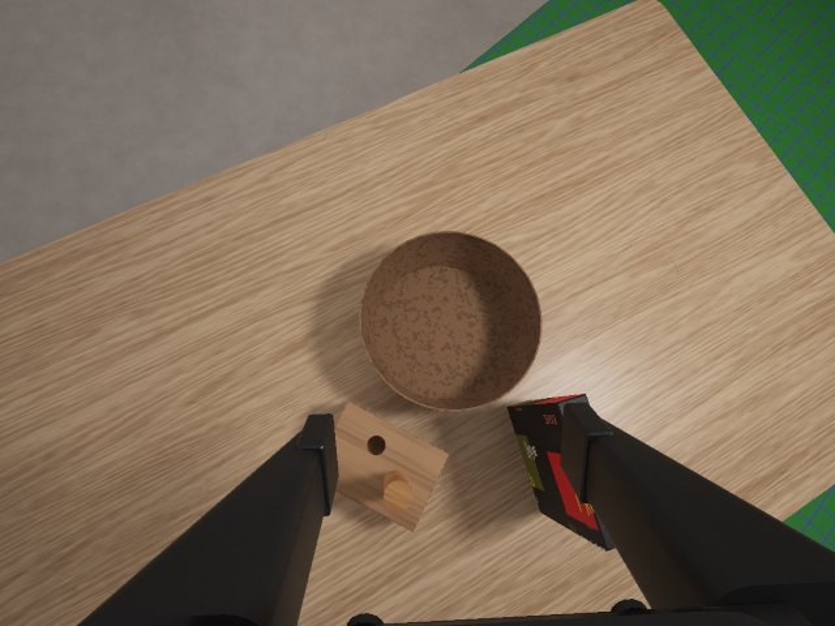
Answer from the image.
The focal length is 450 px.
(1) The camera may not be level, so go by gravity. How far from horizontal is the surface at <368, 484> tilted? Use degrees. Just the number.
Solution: 0
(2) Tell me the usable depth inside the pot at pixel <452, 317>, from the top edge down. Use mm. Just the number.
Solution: 42
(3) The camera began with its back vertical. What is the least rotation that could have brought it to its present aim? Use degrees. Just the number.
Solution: 76
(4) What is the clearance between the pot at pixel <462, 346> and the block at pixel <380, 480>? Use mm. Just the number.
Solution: 16
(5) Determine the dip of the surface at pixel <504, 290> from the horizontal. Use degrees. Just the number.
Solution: 75
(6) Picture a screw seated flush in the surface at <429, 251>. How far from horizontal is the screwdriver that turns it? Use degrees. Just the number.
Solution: 11
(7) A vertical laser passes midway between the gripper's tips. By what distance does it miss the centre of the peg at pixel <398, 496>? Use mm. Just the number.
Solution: 31
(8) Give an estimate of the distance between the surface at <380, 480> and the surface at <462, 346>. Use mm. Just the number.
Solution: 101
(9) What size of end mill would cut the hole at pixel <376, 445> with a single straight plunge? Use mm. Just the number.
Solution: 11
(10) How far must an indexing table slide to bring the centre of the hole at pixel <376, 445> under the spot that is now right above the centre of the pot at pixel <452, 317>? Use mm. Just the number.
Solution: 84
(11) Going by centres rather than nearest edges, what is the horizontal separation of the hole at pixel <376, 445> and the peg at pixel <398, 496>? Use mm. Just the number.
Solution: 23
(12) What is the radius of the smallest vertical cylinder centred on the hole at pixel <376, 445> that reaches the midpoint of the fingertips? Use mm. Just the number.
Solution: 23
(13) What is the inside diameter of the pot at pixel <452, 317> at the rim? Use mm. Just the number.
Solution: 105
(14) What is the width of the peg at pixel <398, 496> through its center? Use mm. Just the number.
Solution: 13
